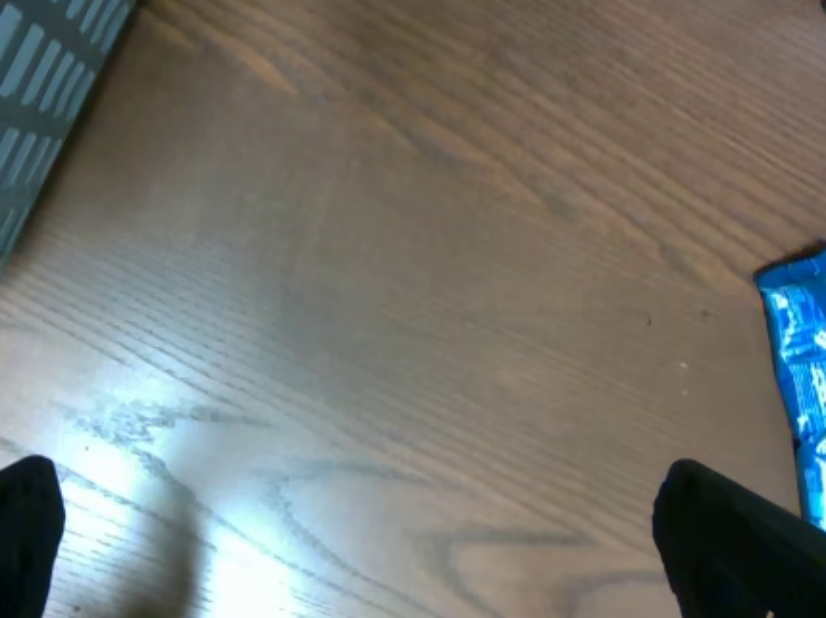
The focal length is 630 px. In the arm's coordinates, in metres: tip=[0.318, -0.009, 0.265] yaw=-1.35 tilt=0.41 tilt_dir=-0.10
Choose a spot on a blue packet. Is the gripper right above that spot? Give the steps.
Blue packet: pixel (809, 291)
Spot straight below the gripper: (289, 299)
Offset right in the image ≈ 0.326 m
Offset up in the image ≈ 0.006 m
Image right, in the arm's axes = (cos(yaw), sin(yaw)) = (cos(-1.35), sin(-1.35)) = (0.219, -0.976)
Image up, in the arm's axes = (-sin(yaw), cos(yaw)) = (0.976, 0.219)
Move = offset right × image right + offset up × image up = 0.326 × (0.219, -0.976) + 0.006 × (0.976, 0.219) = (0.077, -0.317) m
Target = tip + move = (0.318, -0.009) + (0.077, -0.317) = (0.395, -0.326) m
Distance to move = √(0.077² + (-0.317)²) = 0.326 m
Lined up (within 0.02 m)? 0.326 ≥ 0.02, so no
